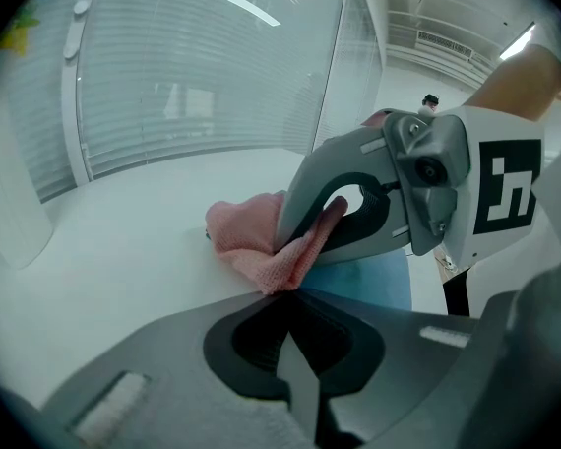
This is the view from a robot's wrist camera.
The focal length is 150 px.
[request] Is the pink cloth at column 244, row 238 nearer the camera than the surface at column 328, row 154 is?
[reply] no
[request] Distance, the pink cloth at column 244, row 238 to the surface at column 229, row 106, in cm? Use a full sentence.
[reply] The 3D distance between the pink cloth at column 244, row 238 and the surface at column 229, row 106 comes to 48.3 cm.
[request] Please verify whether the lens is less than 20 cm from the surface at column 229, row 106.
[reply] no
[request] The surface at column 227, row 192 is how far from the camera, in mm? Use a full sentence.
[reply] The estimated depth of the surface at column 227, row 192 from the camera is 232 mm.
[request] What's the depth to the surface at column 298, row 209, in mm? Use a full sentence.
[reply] In camera coordinates, the surface at column 298, row 209 has a depth of 117 mm.
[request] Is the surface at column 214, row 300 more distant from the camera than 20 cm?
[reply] no
